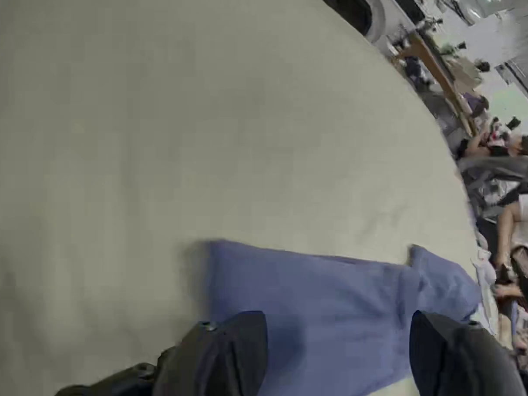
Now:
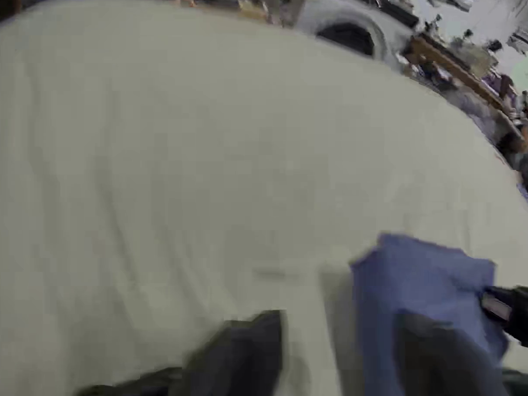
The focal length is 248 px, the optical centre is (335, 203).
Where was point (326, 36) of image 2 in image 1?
[327, 0]
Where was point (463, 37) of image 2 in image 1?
[456, 47]
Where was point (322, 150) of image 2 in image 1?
[301, 123]
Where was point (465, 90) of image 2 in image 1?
[440, 96]
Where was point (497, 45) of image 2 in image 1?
[486, 66]
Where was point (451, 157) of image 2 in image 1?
[414, 160]
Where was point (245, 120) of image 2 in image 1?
[229, 66]
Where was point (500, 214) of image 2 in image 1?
[444, 228]
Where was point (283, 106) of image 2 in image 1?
[272, 61]
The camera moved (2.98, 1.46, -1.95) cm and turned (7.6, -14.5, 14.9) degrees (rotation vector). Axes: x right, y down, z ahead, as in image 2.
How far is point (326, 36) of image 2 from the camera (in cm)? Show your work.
Match in image 1: (327, 0)
Lens distortion: too large to triangulate
Depth by eye ≈ 104.7 cm
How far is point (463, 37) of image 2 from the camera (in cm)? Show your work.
Match in image 1: (456, 47)
Lens distortion: too large to triangulate
Depth by eye ≈ 399.4 cm
